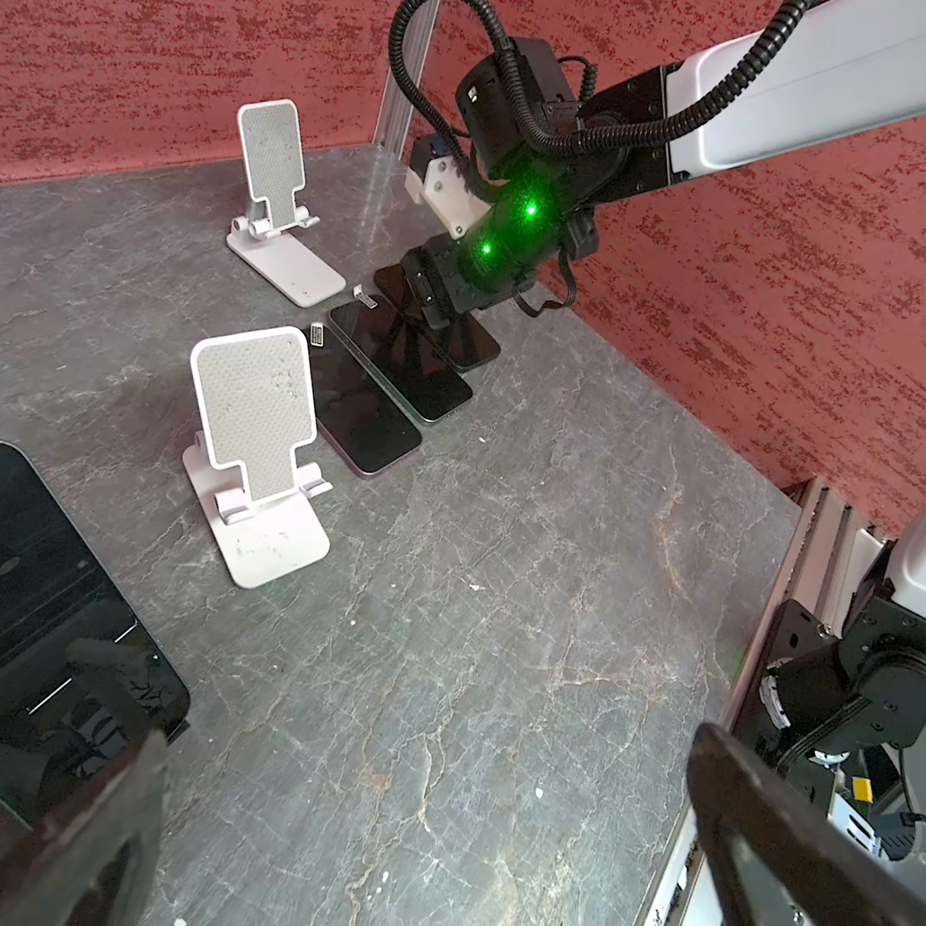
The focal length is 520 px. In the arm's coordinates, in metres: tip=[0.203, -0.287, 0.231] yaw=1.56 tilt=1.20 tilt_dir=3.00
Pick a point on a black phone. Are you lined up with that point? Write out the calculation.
Black phone: pixel (366, 426)
Spot straight below the gripper: (287, 869)
Offset right in the image ≈ 0.015 m
Offset up in the image ≈ 0.274 m
Image right, in the arm's axes = (cos(yaw), sin(yaw)) = (cos(1.56), sin(1.56)) = (0.011, 1.000)
Image up, in the arm's axes = (-sin(yaw), cos(yaw)) = (-1.000, 0.011)
Move = offset right × image right + offset up × image up = 0.015 × (0.011, 1.000) + 0.274 × (-1.000, 0.011) = (-0.274, 0.018) m
New position = tip + move = (0.203, -0.287) + (-0.274, 0.018) = (-0.071, -0.269) m
Distance to move = √((-0.274)² + 0.018²) = 0.275 m
Lined up (within 0.02 m)? 0.275 ≥ 0.02, so no
